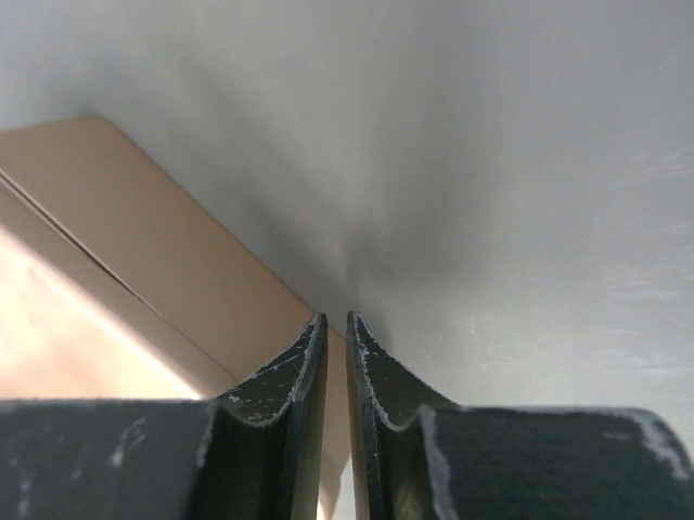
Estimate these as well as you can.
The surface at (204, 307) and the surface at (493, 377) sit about 11.1cm from each other.
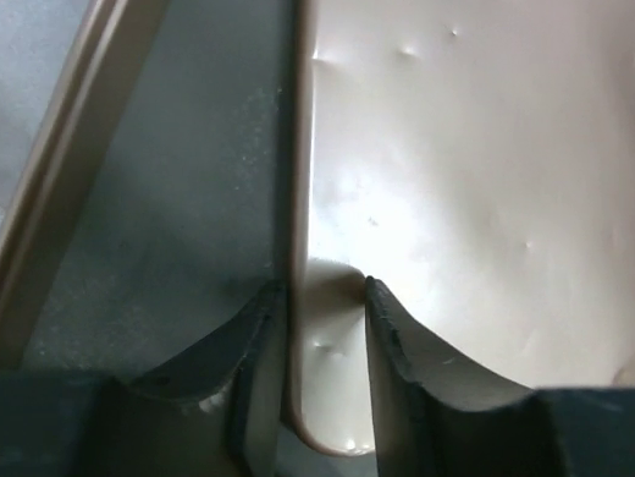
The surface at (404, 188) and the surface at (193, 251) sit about 6.7cm from each other.
